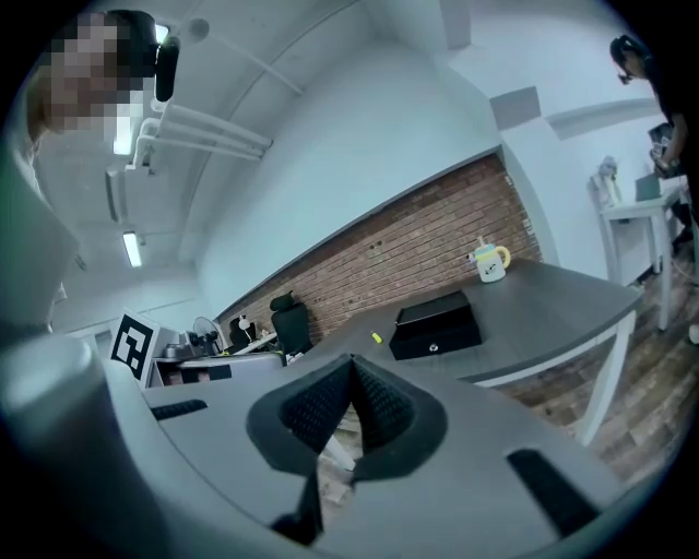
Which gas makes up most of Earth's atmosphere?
Nitrogen makes up most of Earth's atmosphere, at about 78 percent.

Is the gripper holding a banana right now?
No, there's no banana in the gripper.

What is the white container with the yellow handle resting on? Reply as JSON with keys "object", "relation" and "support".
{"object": "white container with yellow handle", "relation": "on", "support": "grey table"}

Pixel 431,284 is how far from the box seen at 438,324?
That's roughly 0.72 metres.

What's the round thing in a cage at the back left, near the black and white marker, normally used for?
Blowing air to cool people or a room.

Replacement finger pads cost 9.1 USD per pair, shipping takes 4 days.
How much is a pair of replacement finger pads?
A pair of replacement finger pads costs 9.1 USD.

